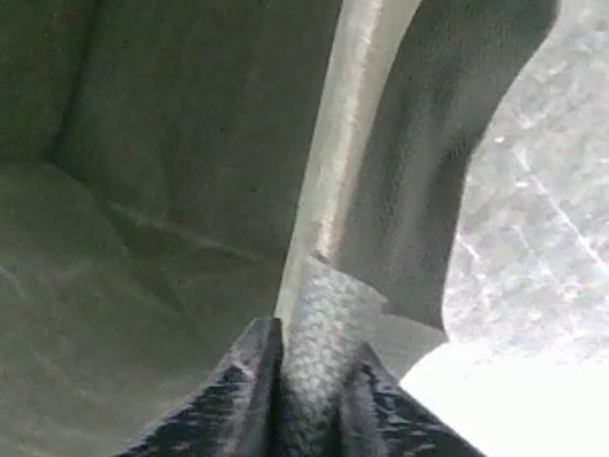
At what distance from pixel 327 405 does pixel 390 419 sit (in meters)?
0.018

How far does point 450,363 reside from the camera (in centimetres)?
41.7

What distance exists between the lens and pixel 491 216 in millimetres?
398

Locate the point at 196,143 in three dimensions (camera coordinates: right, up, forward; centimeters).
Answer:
(-5.9, 4.6, 43.4)

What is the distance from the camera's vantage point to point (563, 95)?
1.243ft

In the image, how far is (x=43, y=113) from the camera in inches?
16.47

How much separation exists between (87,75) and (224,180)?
0.096 m

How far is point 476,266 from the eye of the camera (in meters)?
0.404

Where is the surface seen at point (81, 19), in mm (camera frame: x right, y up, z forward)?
(-119, 112, 424)

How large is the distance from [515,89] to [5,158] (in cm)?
25.7

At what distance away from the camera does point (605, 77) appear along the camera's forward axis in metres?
0.372

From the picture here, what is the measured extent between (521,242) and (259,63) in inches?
6.53

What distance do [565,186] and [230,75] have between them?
18.3 cm

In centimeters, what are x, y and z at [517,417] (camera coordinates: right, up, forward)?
(11.1, -9.9, 41.1)

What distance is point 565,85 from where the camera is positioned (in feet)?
1.240

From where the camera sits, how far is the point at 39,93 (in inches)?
16.13

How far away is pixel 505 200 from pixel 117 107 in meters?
0.215

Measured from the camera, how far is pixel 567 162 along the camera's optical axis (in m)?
0.383
